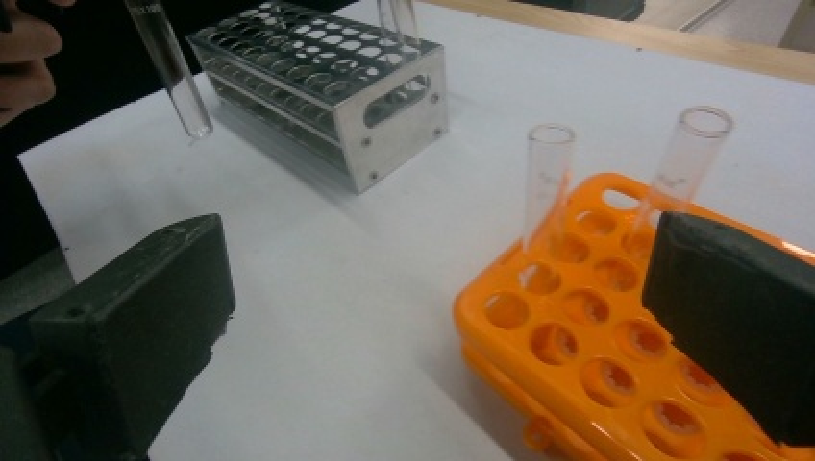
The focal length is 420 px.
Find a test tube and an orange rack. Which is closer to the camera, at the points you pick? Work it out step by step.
Test tube: at (550, 154), depth ≈ 14.0 cm
Orange rack: at (568, 346), depth ≈ 16.3 cm
Comparison: 14.0 < 16.3
Closer: test tube
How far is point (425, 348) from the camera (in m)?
0.22
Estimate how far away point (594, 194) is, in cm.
21.1
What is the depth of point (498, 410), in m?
0.19
